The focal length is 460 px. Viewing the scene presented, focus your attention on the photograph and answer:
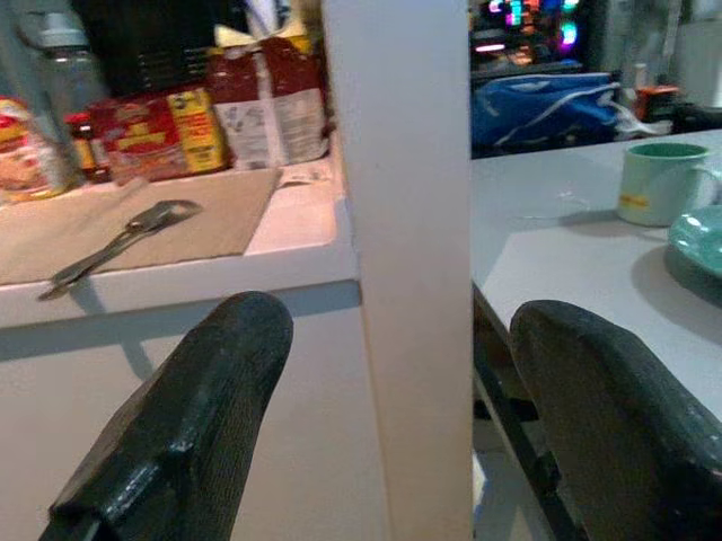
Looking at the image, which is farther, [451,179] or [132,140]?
[132,140]

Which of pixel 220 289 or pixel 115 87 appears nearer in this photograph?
pixel 220 289

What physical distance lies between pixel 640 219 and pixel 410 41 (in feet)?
1.22

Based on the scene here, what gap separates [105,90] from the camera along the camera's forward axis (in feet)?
2.52

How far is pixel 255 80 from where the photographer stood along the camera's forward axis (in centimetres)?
62.3

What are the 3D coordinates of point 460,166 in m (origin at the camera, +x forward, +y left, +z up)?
(0.340, -0.071, 0.078)

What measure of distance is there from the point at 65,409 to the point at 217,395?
0.47 m

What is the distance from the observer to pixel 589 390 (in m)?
0.07

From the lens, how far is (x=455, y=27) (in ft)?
0.99

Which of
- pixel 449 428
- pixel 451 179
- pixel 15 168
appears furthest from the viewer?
pixel 15 168

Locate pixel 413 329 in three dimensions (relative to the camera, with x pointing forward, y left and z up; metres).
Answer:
(0.406, -0.042, -0.052)

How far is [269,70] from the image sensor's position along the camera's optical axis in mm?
620

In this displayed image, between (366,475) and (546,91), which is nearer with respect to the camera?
(366,475)

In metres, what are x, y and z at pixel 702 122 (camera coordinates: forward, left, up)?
(0.946, -0.699, 0.310)

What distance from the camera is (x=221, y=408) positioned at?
66 millimetres

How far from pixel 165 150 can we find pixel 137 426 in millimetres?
690

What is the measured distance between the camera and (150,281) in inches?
14.36

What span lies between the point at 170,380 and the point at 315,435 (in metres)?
0.43

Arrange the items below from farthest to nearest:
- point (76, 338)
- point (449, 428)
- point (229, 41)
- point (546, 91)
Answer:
point (546, 91)
point (229, 41)
point (449, 428)
point (76, 338)

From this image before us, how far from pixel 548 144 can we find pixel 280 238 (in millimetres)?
798

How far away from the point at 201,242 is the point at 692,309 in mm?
415

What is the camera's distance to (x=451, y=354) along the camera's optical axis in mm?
421

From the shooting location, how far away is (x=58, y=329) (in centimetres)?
39.2
